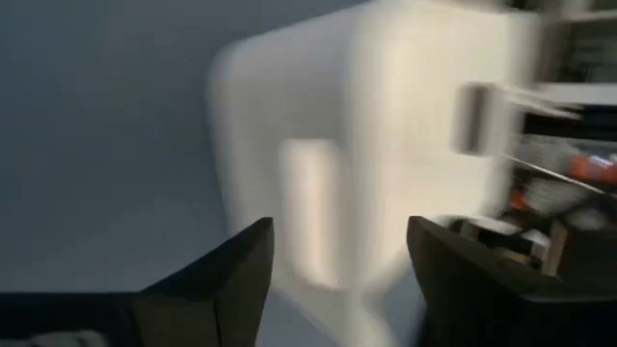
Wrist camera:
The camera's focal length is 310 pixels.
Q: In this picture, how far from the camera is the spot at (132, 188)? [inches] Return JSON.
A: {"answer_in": 5.4}
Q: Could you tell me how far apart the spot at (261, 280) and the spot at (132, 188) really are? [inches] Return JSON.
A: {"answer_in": 3.3}
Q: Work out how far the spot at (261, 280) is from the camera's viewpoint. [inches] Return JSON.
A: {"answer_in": 3.4}
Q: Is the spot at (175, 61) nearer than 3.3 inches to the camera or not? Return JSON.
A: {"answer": false}
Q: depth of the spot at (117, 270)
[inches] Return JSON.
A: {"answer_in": 5.4}
